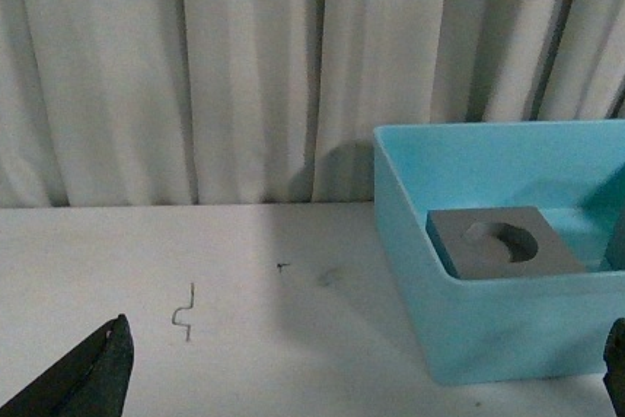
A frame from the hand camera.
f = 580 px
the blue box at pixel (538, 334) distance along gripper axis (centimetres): 21.2
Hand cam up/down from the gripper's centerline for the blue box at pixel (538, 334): down
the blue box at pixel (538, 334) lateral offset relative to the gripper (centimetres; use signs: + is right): 14.7
